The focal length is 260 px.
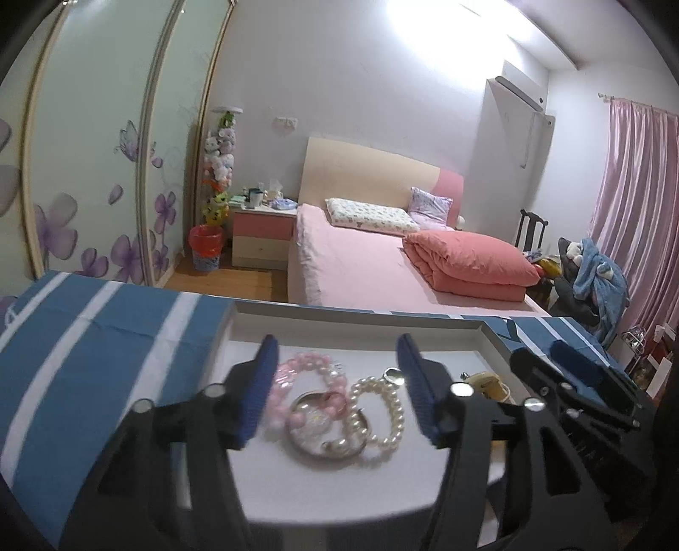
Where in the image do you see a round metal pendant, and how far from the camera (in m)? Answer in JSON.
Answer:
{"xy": [323, 428], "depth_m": 0.178}

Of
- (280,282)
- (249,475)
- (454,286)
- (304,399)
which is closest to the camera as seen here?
(249,475)

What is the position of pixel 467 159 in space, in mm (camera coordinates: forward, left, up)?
(2129, -1256, 1143)

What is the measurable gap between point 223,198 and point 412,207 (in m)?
1.532

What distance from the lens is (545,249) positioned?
2183 millimetres

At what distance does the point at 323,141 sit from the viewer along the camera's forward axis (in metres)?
1.841

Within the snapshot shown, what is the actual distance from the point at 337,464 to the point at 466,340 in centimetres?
24.2

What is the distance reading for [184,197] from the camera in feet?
5.469

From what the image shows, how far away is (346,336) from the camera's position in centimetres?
28.2

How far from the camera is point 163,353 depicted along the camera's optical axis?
20.6 cm

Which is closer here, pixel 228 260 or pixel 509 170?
pixel 228 260

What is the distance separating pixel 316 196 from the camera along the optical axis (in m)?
2.011

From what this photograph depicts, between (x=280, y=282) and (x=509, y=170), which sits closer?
(x=280, y=282)

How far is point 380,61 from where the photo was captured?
63.35 inches

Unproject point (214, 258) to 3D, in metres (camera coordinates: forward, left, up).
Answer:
(1.710, 0.887, 0.127)

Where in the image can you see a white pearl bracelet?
[382,407]

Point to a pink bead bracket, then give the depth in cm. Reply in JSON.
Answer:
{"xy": [306, 365], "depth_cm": 23.3}

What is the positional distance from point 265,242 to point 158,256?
776mm

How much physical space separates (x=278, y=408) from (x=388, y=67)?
7.919 ft

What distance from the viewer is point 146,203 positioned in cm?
108.0
